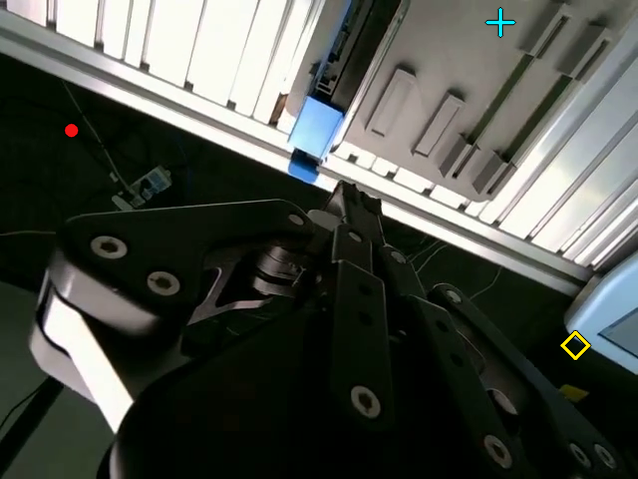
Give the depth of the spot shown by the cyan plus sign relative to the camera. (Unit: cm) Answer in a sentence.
The depth is 29.3 cm.
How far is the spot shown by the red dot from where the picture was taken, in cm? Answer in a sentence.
The camera is 126.3 cm from the spot shown by the red dot.
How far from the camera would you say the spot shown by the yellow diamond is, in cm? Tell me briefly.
Looks like 160.9 cm.
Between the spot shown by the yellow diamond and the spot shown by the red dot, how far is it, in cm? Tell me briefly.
About 205.1 cm, straight-line.
